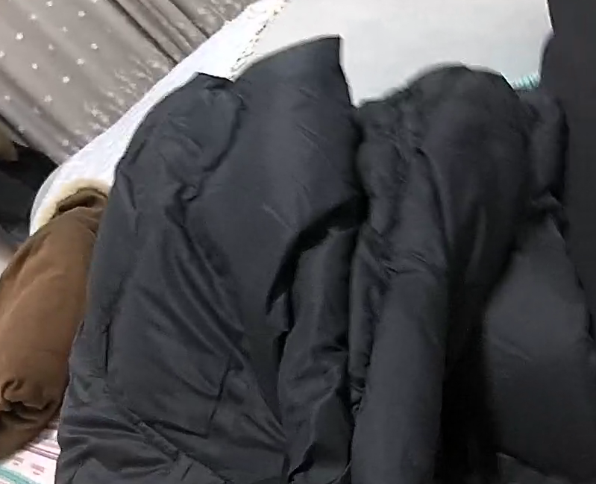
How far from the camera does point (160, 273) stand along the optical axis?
0.481 ft

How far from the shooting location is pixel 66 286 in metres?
0.523

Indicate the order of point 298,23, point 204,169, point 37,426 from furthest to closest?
point 298,23, point 37,426, point 204,169

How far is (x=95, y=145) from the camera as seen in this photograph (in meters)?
1.340

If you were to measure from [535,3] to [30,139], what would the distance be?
7.206ft

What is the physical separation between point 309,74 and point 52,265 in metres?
0.549

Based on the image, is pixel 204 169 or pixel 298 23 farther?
pixel 298 23

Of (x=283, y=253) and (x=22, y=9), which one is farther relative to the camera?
(x=22, y=9)

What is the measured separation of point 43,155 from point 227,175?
7.369 ft

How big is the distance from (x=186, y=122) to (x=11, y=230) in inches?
87.52

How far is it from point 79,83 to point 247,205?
223.9cm

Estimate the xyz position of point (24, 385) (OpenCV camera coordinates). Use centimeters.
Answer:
(-31.6, 14.4, 44.4)

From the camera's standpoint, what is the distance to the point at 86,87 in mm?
1985

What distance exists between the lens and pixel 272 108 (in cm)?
15.6

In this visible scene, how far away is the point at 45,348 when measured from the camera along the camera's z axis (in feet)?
1.503

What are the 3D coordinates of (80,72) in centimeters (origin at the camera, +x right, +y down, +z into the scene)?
(-103.6, -84.2, 194.0)

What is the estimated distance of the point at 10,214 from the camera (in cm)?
185.4

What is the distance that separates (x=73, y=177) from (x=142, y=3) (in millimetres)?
1162

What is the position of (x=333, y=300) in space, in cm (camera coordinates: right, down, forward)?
(0.9, 1.4, 11.2)

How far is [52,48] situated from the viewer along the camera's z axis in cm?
183.2

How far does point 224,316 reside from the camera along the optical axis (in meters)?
0.132

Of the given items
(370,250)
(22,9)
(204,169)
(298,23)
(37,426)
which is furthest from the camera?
(22,9)

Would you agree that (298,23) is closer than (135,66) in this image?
Yes
